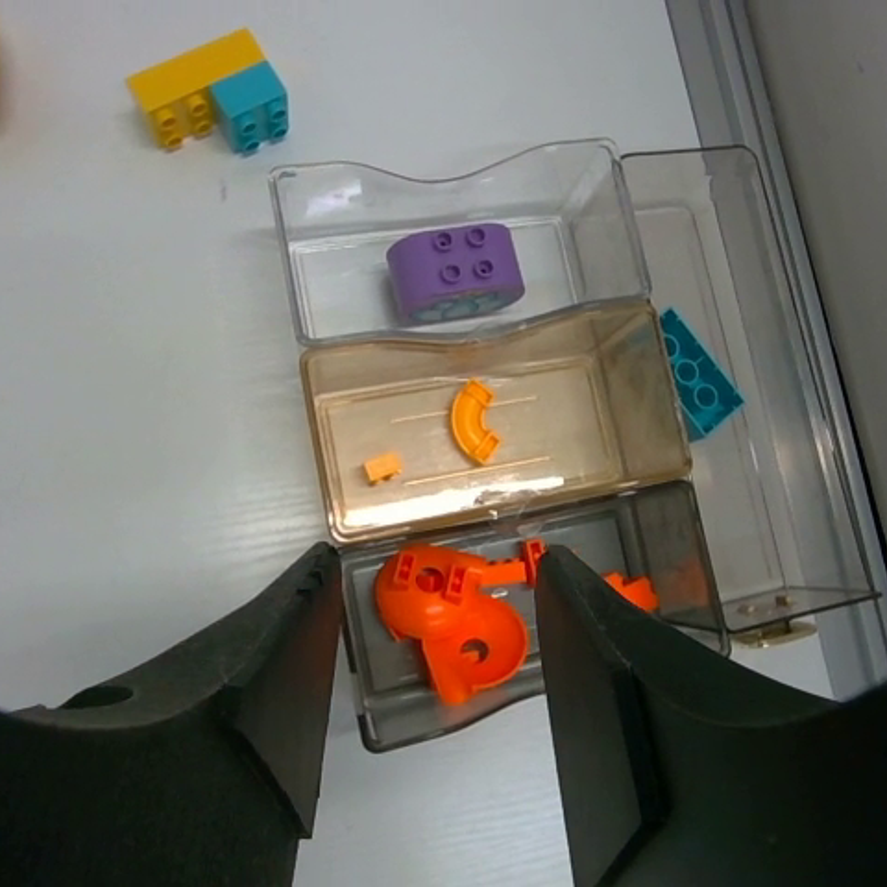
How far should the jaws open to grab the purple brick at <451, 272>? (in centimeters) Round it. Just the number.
6

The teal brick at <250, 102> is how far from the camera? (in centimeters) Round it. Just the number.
34

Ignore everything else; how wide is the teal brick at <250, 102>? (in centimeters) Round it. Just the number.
4

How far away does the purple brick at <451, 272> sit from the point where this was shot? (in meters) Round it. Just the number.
0.34

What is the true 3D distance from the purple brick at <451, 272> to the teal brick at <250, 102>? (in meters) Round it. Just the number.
0.12

